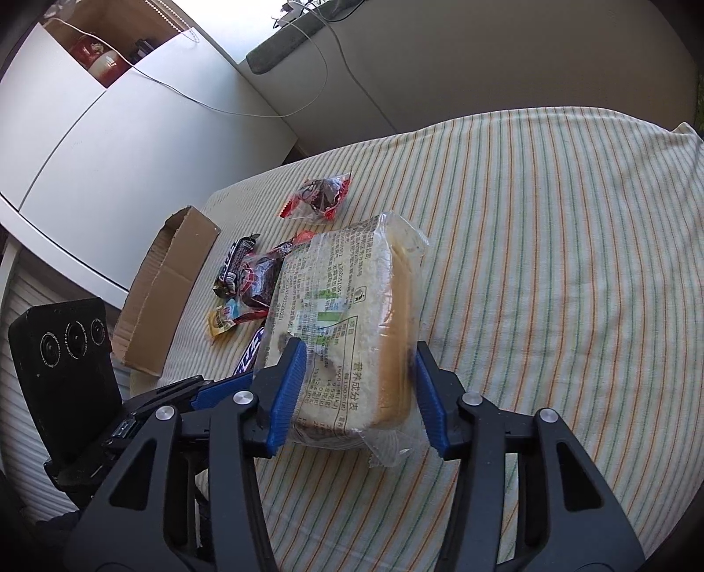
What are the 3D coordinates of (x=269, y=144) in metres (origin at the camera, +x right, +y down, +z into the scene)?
(-0.234, -0.374, 0.674)

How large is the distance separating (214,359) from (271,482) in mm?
139

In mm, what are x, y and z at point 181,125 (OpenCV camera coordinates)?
(-394, -350, 454)

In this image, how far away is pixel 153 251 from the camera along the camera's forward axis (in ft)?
1.368

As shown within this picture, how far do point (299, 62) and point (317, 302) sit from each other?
2.120 ft

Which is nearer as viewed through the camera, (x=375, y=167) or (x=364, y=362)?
(x=364, y=362)

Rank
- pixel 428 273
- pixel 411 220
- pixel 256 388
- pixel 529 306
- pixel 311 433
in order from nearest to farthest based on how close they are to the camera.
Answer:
pixel 256 388 → pixel 311 433 → pixel 529 306 → pixel 428 273 → pixel 411 220

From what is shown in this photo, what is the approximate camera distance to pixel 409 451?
0.114m

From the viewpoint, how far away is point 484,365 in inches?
4.80

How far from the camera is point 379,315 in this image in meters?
0.107

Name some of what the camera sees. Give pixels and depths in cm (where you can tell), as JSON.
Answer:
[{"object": "open cardboard box", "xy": [163, 286], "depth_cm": 30.1}, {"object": "white cabinet", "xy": [110, 132]}]

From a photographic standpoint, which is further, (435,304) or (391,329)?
(435,304)

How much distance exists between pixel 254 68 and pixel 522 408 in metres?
0.814

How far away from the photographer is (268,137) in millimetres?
664

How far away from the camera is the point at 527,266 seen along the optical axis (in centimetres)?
13.2

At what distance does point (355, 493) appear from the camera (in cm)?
11.8

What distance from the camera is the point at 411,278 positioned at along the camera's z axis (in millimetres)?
123

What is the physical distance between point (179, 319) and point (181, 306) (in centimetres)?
1.9
